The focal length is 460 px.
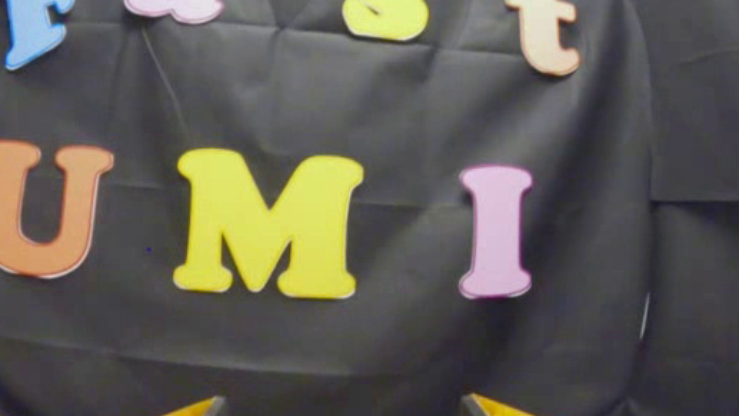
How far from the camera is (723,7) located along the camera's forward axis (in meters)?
0.712

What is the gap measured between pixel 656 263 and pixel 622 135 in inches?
13.74

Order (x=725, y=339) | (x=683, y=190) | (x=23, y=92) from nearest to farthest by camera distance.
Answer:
(x=725, y=339), (x=23, y=92), (x=683, y=190)

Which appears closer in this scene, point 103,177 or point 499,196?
point 103,177

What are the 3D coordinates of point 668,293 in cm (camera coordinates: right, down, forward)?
(65.5, 21.9, 83.8)

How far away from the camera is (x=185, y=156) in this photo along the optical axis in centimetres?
79.2

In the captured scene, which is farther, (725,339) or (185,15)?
(185,15)

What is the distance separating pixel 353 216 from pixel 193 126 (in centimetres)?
35.7

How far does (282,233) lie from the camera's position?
0.819m

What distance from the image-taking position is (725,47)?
2.386ft

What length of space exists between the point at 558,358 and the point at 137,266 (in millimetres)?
866

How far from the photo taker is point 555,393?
0.867 metres

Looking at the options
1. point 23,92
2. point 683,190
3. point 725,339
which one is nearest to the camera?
point 725,339

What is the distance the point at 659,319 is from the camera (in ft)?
2.765

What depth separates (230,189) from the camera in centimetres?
80.6

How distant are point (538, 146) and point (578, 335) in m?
0.473

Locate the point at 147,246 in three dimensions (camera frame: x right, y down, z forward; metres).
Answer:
(-0.400, 0.082, 0.765)

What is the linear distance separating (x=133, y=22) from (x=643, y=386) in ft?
4.692

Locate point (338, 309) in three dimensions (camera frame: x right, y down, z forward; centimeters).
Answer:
(-5.7, 21.4, 82.8)

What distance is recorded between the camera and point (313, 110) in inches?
33.53

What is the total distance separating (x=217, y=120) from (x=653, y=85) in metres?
1.021

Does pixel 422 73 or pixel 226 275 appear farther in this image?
pixel 422 73

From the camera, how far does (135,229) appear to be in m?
0.761
